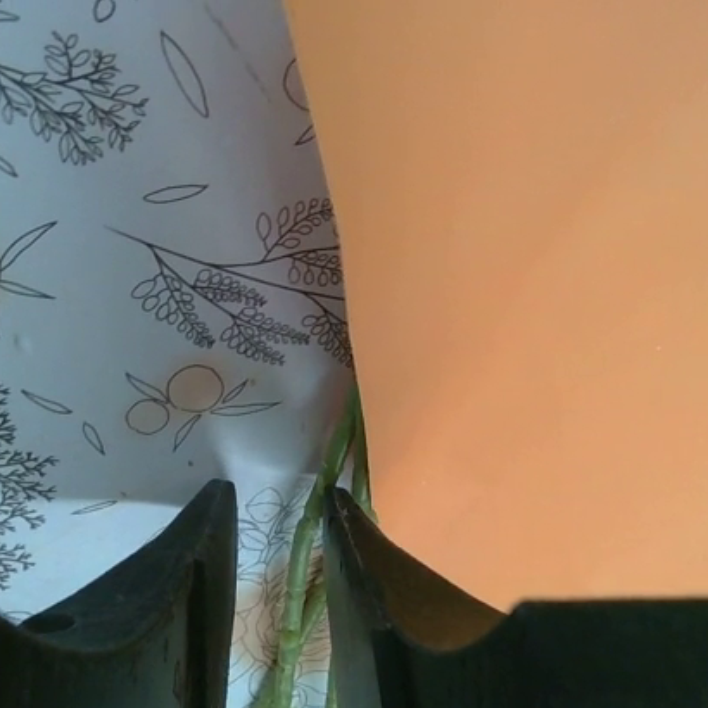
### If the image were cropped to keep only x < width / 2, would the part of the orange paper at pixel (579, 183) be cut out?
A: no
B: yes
B

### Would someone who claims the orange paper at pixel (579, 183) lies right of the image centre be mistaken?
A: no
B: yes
A

